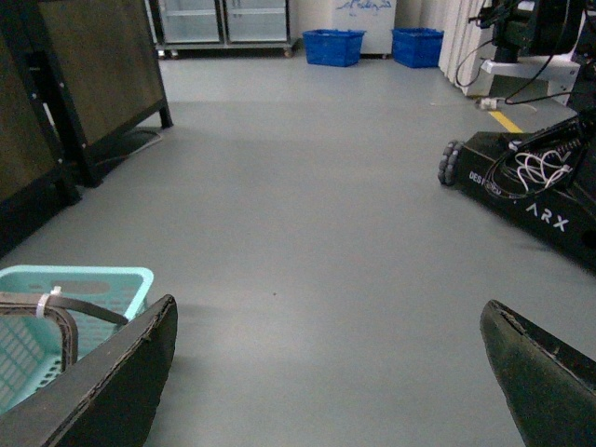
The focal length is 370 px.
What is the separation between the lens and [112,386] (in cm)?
6.9

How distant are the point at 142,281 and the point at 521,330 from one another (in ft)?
2.166

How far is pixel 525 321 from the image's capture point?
0.280ft

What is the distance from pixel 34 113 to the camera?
42.72 inches

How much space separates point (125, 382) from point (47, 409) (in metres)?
0.014

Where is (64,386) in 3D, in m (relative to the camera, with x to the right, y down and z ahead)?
(-0.042, 0.028, 0.065)

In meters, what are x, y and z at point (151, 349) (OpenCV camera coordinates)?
(-0.033, 0.027, 0.082)

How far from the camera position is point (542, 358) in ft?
0.253

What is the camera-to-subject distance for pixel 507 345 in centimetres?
8.7

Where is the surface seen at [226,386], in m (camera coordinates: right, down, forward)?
(-0.130, 0.290, 0.673)

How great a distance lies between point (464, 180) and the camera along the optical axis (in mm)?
1177

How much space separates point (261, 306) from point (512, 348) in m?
0.771

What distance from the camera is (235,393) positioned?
662 mm

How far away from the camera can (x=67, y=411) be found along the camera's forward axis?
2.38 inches

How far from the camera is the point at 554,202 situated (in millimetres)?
914

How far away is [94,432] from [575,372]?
0.090 metres

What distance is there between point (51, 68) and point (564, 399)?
4.669 ft
